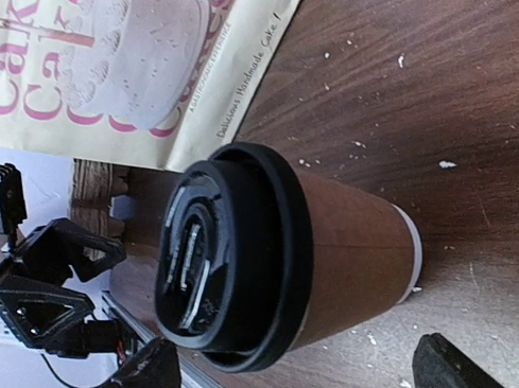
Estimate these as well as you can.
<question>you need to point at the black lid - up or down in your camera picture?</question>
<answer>up</answer>
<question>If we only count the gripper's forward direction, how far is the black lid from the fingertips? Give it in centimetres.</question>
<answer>1.8</answer>
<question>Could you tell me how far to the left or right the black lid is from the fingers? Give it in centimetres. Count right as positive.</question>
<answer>-1.7</answer>
